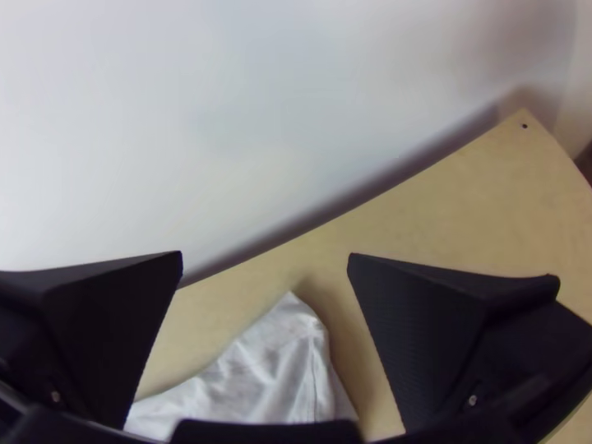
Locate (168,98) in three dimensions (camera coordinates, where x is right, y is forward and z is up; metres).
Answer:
(-0.089, 0.171, 0.086)

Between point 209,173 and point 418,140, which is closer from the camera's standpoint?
point 209,173

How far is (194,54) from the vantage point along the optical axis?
0.152 m

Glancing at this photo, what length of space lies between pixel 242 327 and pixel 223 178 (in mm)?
154

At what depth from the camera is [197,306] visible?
311mm

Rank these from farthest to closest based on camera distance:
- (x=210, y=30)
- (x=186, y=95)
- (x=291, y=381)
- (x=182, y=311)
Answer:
(x=182, y=311)
(x=291, y=381)
(x=186, y=95)
(x=210, y=30)

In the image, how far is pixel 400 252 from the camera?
240mm

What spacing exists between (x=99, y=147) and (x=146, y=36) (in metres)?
0.102

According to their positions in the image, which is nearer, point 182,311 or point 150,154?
point 150,154

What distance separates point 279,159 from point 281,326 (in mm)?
157

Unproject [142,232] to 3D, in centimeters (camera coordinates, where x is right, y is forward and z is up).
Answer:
(-16.9, 28.1, -1.5)

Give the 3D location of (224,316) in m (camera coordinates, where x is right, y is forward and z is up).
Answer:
(-0.076, 0.291, -0.106)

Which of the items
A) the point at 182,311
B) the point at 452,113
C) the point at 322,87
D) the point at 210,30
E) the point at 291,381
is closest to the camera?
the point at 210,30

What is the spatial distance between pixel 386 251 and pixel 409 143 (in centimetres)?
12.2

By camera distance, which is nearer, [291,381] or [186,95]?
[186,95]

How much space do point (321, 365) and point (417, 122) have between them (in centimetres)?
25.0

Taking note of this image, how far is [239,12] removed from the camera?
0.451ft

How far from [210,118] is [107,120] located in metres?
0.081

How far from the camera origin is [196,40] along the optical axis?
144 millimetres

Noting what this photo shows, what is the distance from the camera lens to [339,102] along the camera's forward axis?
21.9 cm

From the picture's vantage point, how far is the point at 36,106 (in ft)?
0.422

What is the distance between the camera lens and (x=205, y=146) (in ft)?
0.711

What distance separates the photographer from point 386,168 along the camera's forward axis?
29.6 cm
